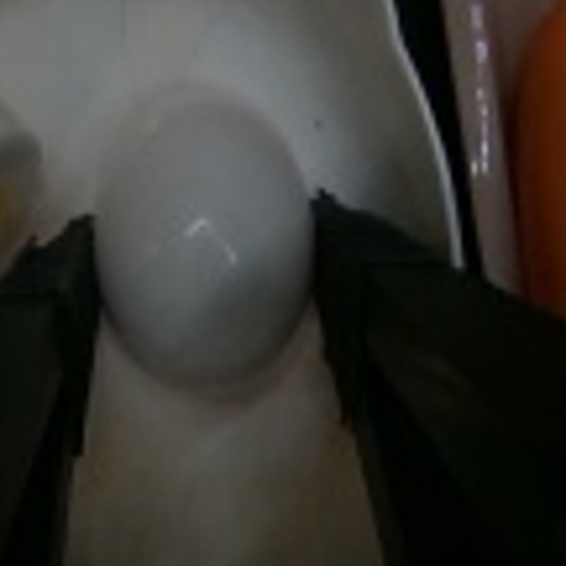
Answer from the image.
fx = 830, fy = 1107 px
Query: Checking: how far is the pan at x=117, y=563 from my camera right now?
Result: around 5.9 in
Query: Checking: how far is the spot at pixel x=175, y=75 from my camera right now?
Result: around 5.3 in
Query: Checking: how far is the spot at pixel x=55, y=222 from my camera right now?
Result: around 5.4 in
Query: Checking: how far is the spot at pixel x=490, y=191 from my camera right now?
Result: around 5.6 in
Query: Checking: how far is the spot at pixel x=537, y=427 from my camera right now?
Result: around 3.3 in
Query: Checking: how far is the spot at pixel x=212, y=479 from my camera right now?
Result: around 5.9 in
